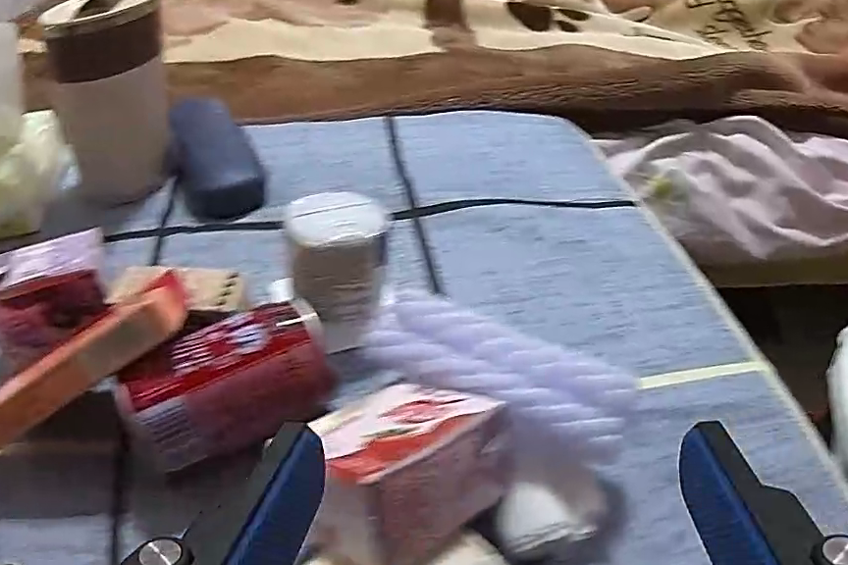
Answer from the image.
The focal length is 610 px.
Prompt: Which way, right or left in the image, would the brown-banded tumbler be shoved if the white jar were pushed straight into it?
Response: left

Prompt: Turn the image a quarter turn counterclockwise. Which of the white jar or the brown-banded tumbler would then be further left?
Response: the brown-banded tumbler

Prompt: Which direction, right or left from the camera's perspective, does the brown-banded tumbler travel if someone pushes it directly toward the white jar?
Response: right

